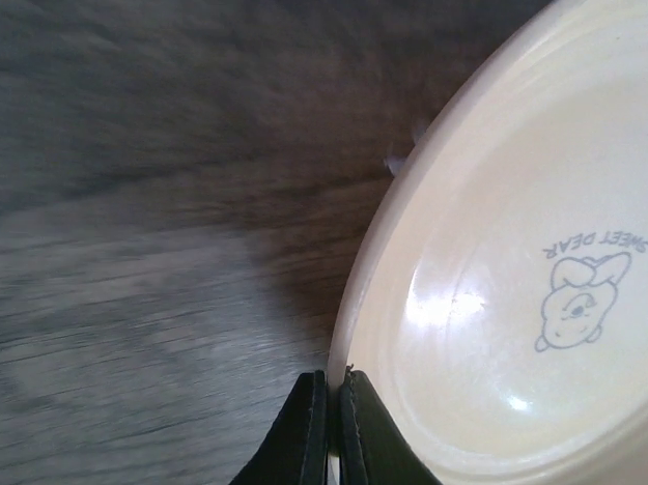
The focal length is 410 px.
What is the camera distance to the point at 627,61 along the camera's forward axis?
0.100 metres

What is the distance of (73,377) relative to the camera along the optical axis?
0.405 feet

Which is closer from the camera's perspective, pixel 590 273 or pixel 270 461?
pixel 270 461

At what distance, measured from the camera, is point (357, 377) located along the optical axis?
86 millimetres

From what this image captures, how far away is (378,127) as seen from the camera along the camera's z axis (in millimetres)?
132

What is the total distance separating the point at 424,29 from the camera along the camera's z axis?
0.419ft

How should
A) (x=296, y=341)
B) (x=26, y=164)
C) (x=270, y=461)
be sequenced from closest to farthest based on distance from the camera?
1. (x=270, y=461)
2. (x=26, y=164)
3. (x=296, y=341)

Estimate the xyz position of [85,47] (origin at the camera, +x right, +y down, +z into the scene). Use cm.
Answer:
(-5.9, -4.9, 10.1)

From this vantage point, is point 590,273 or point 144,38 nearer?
point 144,38

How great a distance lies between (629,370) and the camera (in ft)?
0.511

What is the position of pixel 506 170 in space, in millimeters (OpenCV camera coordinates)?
(47, -18, 103)

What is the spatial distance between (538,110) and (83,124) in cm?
11.5

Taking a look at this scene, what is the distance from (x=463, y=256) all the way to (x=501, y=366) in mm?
46

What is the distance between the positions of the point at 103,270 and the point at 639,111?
0.157 metres

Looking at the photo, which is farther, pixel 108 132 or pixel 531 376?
pixel 531 376

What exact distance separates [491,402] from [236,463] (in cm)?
9.6

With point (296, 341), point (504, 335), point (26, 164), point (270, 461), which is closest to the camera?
point (270, 461)

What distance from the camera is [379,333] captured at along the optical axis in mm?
105

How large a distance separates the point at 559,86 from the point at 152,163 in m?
0.107

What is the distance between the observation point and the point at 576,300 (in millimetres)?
131

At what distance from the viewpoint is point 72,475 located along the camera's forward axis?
0.132 meters

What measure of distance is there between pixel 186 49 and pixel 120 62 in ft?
0.055

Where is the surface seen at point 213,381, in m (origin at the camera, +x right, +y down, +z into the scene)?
(-0.038, 0.048, 0.139)
